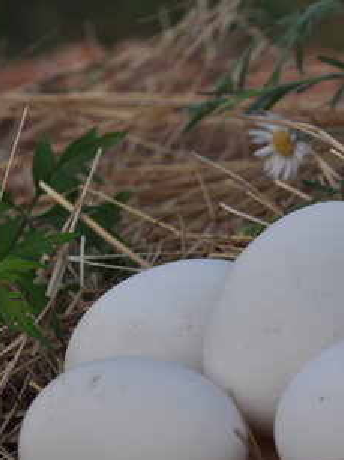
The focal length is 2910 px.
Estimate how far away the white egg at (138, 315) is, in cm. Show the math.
Endpoints: (64, 370), (231, 263)
Actual size: about 5.5 cm
Size in pixels = sqrt((231 - 64)^2 + (370 - 263)^2) = 198 px
Distance = focal length * actual size / size in pixels = 2910 * 5.5 / 198 = 80.8 cm
